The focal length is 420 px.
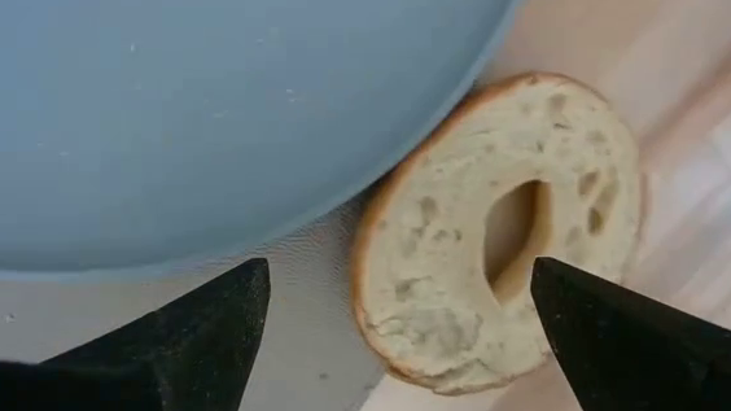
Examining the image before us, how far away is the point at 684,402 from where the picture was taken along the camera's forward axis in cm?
6.3

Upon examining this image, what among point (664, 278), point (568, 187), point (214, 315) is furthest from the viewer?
point (664, 278)

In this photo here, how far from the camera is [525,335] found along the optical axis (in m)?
0.156

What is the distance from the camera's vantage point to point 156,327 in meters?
0.068

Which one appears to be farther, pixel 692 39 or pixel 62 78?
pixel 692 39

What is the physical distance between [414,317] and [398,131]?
0.062 m

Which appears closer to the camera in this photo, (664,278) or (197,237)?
(197,237)

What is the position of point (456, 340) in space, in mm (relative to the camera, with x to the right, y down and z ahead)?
(32, 47, 148)

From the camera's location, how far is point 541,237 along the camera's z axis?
0.496 feet

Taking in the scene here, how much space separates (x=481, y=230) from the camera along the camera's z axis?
141 mm

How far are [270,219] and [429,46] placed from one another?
0.073 meters

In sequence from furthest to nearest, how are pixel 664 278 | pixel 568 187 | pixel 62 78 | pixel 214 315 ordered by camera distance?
pixel 664 278, pixel 568 187, pixel 62 78, pixel 214 315

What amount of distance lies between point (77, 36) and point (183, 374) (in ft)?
0.328

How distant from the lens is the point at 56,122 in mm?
116

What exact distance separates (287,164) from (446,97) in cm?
5.4

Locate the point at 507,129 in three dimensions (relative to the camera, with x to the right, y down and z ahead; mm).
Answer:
(46, -25, 134)

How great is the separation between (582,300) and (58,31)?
0.146m

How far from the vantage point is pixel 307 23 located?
12.3 centimetres

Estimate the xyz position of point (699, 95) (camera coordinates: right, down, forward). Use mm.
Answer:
(131, -43, 163)

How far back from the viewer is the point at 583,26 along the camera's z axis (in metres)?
0.147

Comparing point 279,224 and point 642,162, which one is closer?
point 279,224

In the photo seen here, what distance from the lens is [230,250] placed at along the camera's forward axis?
5.09 inches

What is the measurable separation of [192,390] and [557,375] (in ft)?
0.540
